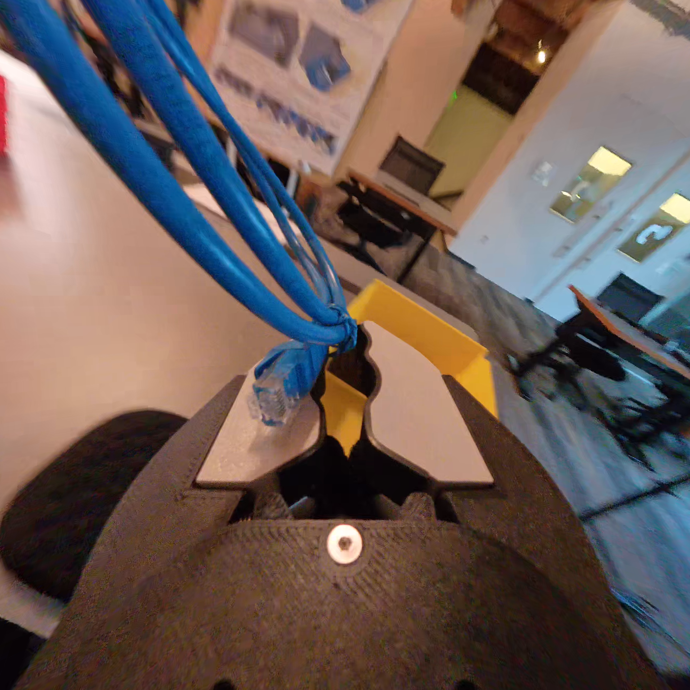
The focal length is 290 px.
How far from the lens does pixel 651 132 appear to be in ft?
10.94

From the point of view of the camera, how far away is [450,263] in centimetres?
425.9

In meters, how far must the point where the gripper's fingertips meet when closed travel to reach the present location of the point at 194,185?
0.71

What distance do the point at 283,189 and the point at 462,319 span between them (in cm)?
299.8

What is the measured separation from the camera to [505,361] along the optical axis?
8.532 ft

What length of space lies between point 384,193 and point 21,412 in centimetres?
175.0

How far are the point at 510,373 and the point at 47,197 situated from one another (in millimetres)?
2781

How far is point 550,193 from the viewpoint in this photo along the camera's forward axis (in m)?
3.89

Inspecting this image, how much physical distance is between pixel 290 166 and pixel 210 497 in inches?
25.13

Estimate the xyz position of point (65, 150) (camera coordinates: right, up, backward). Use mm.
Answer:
(-503, 352, -522)

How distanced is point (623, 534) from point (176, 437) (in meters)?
2.43

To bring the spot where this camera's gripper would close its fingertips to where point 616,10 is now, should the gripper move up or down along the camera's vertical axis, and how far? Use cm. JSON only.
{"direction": "up", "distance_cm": 345.0}

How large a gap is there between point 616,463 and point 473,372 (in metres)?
2.63

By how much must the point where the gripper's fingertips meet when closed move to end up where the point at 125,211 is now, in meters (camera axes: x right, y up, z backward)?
(-0.357, 0.209, -0.327)

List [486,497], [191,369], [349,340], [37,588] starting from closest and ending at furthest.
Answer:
1. [486,497]
2. [349,340]
3. [37,588]
4. [191,369]

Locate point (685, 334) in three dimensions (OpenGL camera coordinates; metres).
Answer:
(4.389, 0.141, -3.735)

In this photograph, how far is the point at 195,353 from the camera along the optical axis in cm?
33.6

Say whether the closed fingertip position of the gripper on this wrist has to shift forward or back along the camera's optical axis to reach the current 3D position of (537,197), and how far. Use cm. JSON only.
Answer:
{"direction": "forward", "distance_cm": 380.0}

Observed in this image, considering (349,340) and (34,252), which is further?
(34,252)

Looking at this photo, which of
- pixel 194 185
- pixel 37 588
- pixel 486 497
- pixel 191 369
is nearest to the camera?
pixel 486 497

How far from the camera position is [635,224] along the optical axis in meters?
3.82

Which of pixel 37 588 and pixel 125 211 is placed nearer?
pixel 37 588

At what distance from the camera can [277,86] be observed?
52.2 centimetres

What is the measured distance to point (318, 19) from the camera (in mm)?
486

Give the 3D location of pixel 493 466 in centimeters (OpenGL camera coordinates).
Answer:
(3.5, -2.8, -6.7)

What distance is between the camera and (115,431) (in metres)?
0.23
